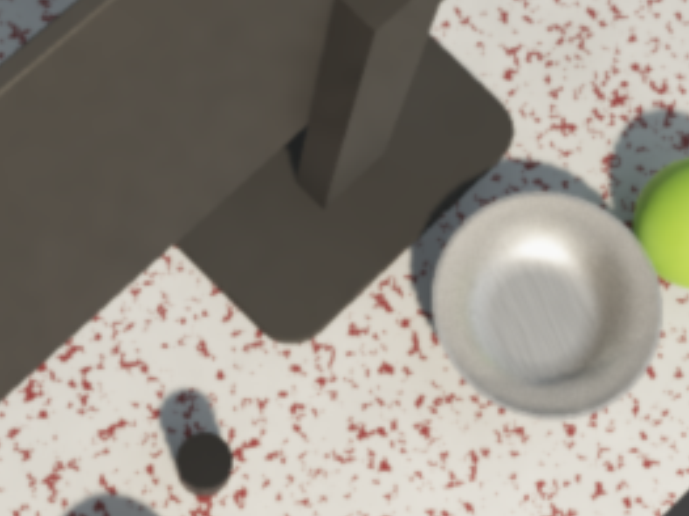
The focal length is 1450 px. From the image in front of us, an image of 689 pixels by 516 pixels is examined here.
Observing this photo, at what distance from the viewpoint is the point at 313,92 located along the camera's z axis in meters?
0.780

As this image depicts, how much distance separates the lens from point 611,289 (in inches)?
36.23

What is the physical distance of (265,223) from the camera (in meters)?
0.912

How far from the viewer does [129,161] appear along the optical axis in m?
0.617

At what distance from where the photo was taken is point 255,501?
87.5 cm

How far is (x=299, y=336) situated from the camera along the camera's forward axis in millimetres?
895

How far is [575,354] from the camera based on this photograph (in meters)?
0.915

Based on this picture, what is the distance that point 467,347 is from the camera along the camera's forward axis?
2.957ft
